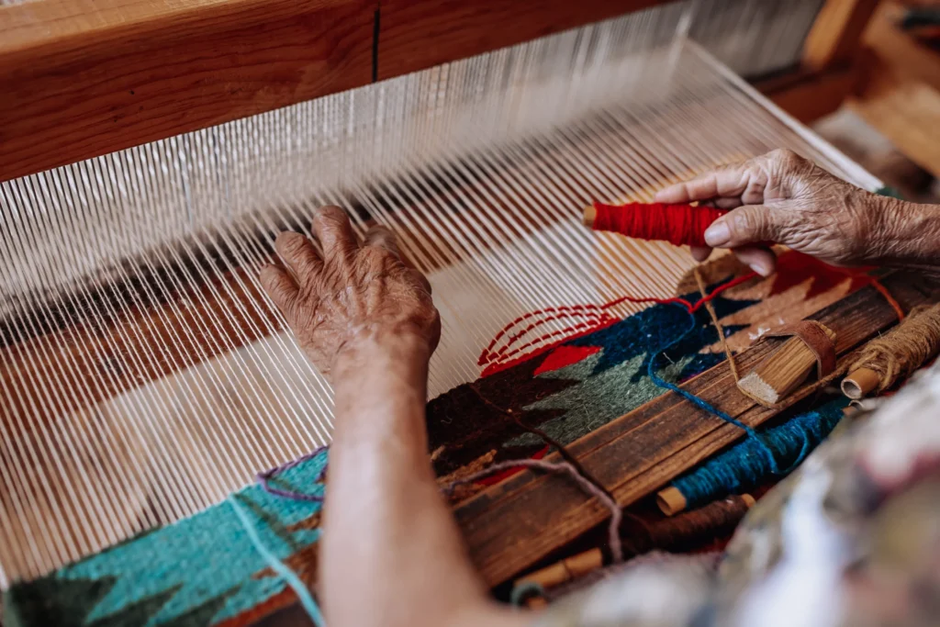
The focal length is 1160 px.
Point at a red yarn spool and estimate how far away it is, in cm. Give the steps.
Location: (656, 221)
Opposite edges: (585, 218), (721, 216)
Apparent span = sqrt((721 - 585)**2 + (218 - 216)**2) = 136 px
True span ~ 9.7 cm
Depth = focal length * true span / apparent span = 1160 * 9.7 / 136 = 82.7 cm
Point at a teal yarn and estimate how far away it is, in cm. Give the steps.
Location: (755, 461)
Opposite edges: (686, 497), (845, 402)
Apparent span = sqrt((845 - 686)**2 + (497 - 402)**2) = 185 px
True span ~ 11.9 cm
Depth = focal length * true span / apparent span = 1160 * 11.9 / 185 = 74.6 cm
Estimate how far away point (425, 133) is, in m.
0.944
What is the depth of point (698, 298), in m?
0.875
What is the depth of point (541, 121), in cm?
100.4
